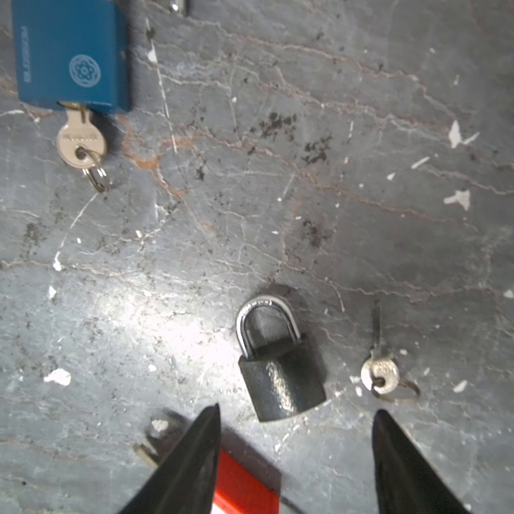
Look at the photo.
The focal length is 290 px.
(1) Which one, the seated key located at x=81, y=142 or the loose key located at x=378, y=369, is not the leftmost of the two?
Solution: the loose key
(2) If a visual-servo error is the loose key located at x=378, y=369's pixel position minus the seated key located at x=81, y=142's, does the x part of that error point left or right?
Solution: right
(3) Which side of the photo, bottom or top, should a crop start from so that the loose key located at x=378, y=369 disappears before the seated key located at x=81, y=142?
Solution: bottom
